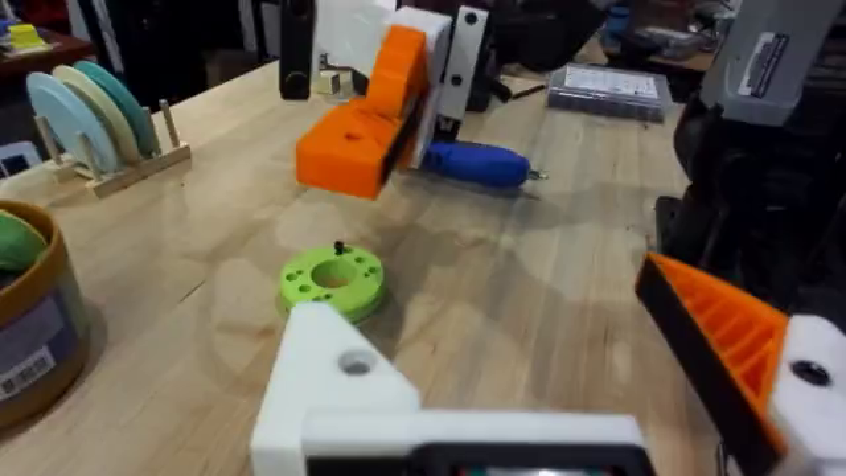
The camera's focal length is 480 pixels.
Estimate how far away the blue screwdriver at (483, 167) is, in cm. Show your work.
True size ≈ 4.4 cm
Opposite edges: (480, 183), (489, 146)
Size in pixels = sqrt((489 - 480)^2 + (183 - 146)^2) = 38 px
Distance from the camera = focal length * true size / size in pixels = 480 * 4.4 / 38 = 55.6 cm
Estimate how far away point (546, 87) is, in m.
0.890
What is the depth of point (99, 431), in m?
0.300
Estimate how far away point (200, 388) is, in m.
0.329
